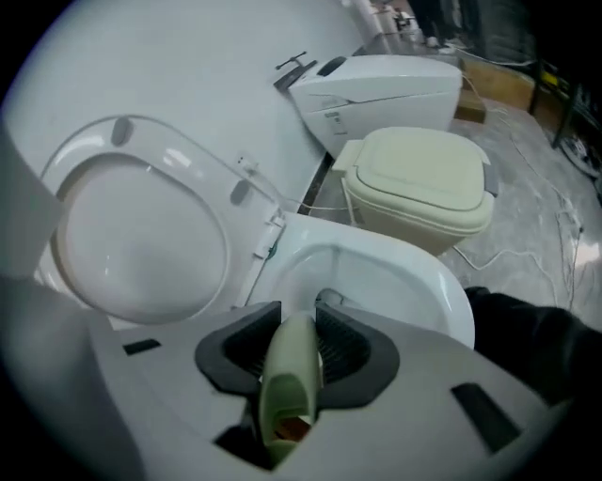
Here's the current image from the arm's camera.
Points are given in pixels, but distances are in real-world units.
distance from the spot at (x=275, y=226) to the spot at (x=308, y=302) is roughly 24 centimeters
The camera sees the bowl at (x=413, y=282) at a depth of 17 centimeters.
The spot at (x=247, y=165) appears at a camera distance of 46 centimeters.
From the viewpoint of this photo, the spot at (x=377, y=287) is 27 centimeters away.
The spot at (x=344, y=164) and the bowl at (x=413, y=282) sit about 26 centimeters from each other.
